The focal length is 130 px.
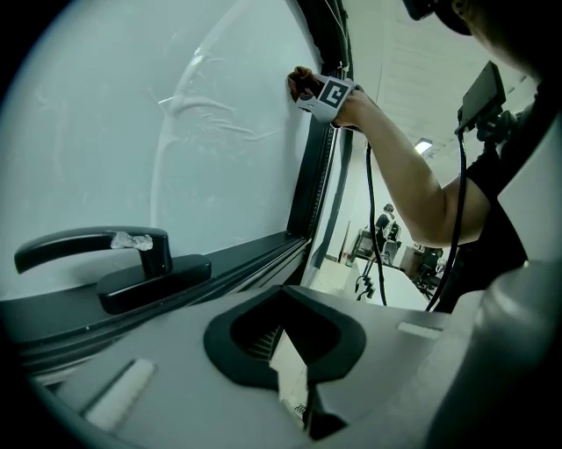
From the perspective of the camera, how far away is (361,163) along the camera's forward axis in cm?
265.0

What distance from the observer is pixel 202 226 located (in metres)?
0.174

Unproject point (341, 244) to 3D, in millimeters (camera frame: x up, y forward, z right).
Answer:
(-523, 3051, 1471)

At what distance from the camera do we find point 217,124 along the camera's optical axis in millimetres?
143

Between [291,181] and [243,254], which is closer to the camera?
[243,254]

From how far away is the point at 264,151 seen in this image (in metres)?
0.249

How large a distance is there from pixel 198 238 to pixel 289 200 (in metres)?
0.309

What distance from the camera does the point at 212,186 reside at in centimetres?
17.1

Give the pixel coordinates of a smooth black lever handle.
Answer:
(95, 240)

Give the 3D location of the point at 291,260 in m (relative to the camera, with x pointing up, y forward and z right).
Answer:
(-0.103, 0.349, 0.028)

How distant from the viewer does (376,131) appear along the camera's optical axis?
16.4cm

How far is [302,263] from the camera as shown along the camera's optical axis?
1.655ft

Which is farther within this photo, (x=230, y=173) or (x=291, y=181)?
(x=291, y=181)

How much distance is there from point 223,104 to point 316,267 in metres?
2.377

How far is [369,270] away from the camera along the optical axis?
115.6 centimetres

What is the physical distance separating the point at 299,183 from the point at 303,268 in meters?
0.325

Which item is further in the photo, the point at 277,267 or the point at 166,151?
the point at 277,267

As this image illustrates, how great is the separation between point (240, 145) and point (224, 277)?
19.7 cm
